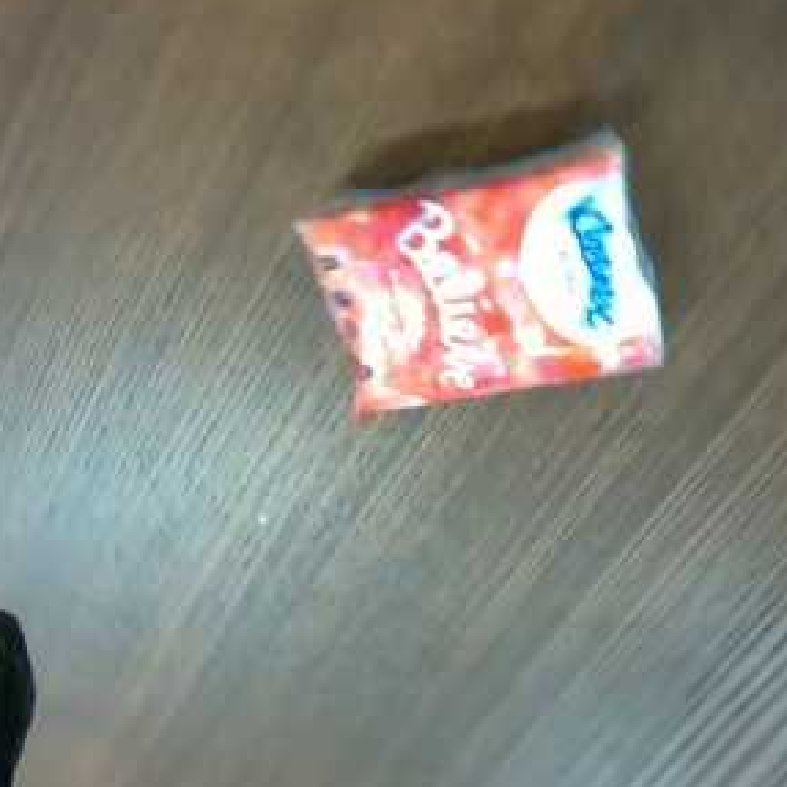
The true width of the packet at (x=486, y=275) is 2.6in.
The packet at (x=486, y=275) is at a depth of 7.4in.
